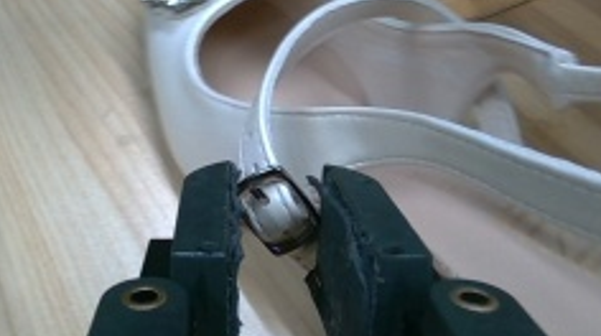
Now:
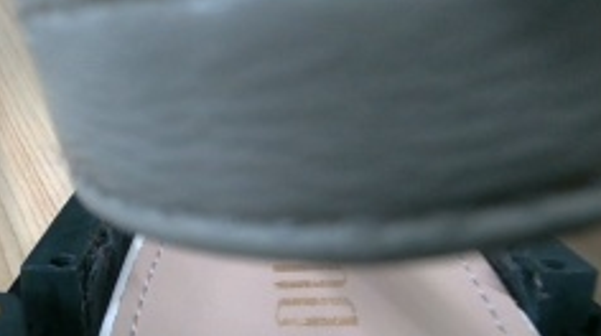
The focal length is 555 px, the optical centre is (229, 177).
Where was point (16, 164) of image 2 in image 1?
[4, 192]
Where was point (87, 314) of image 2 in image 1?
on the gripper
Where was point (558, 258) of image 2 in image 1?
on the gripper
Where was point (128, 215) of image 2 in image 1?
out of view
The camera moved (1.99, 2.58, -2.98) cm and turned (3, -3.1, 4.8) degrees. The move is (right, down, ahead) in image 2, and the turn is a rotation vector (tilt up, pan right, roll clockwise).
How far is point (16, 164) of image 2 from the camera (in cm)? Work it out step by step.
Match in image 1: (4, 192)
Lens distortion: small
With the camera's turn undone = (4, 192) rotated by (-3, 3.1, -4.8) degrees = (41, 238)
Parallax in y = 238 - 164 = 74 px
Pixels from centre = 238 - 177 = 61 px
Depth = (focal length * move down - pixels from centre * move ahead) / parallax = (555 * 2.58 - 61 * (-2.98)) / 74 = (1431.9 - (-181.78)) / 74 = 1613.68 / 74 = 21.8 cm
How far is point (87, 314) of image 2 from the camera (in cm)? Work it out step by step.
Match in image 1: it moves with the camera, so can't triangulate
Depth by eye: about 7.5 cm
